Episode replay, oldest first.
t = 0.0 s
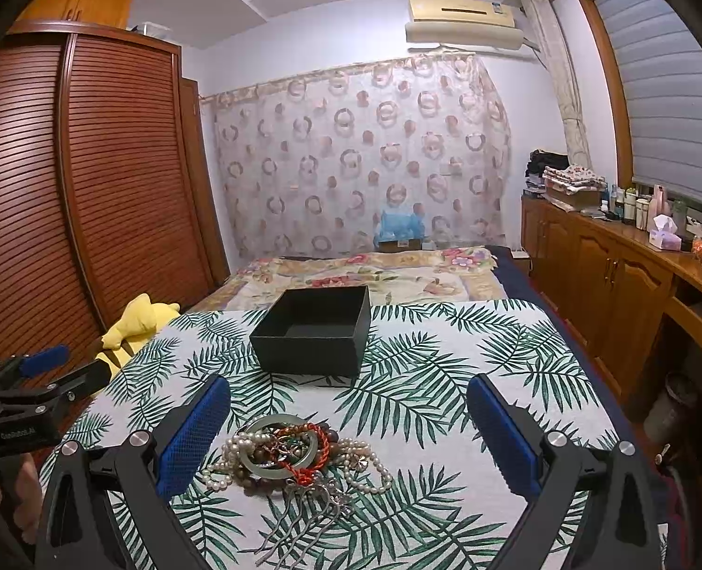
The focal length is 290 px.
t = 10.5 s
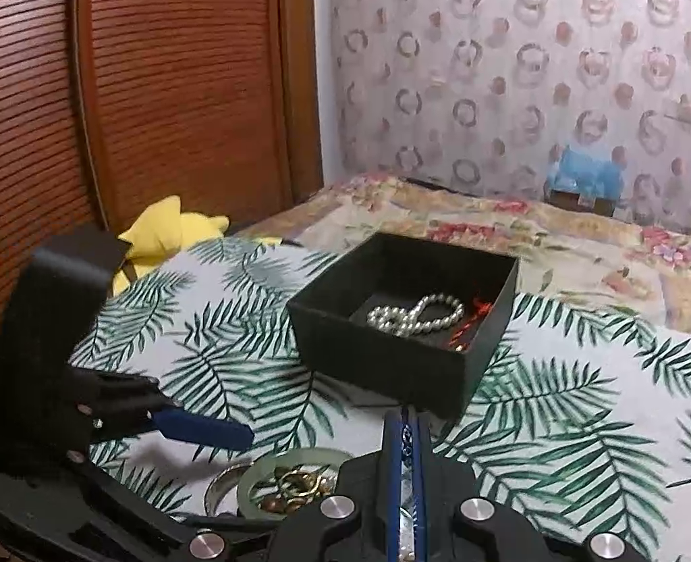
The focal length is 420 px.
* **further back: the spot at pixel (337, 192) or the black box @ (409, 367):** the spot at pixel (337, 192)
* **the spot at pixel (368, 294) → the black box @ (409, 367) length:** 0.14 metres
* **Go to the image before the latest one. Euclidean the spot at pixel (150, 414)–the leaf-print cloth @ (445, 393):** 0.37 metres
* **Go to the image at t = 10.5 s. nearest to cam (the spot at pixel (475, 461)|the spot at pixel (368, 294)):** the spot at pixel (475, 461)
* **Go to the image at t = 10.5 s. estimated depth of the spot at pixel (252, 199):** 1.40 metres
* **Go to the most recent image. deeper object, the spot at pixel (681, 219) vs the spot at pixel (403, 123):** the spot at pixel (403, 123)
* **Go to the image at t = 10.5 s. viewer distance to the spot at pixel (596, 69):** 1.52 metres
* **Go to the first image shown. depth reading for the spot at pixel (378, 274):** 1.37 metres
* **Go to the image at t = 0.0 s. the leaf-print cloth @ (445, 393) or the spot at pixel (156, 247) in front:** the leaf-print cloth @ (445, 393)
